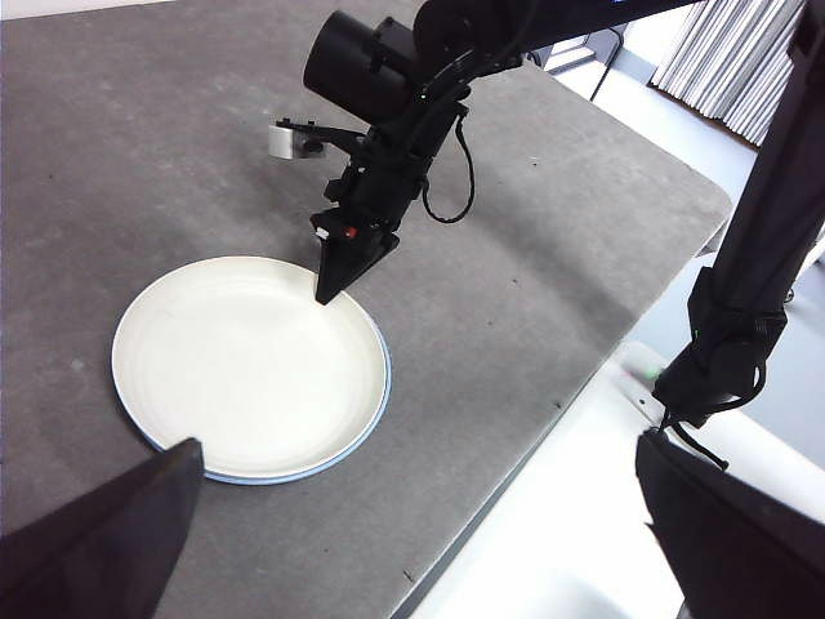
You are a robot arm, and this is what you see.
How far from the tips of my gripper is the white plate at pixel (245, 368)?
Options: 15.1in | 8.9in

15.1in

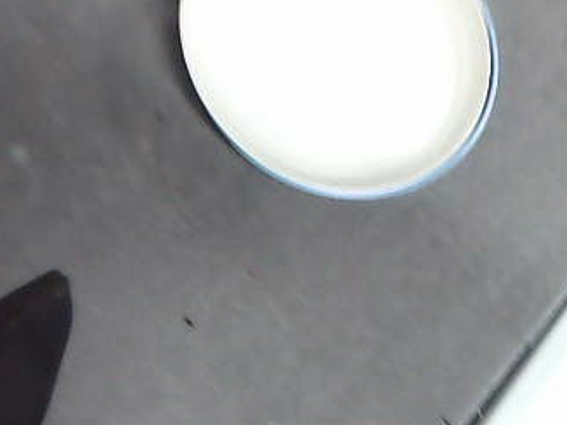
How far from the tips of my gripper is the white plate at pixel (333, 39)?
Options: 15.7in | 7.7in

15.7in

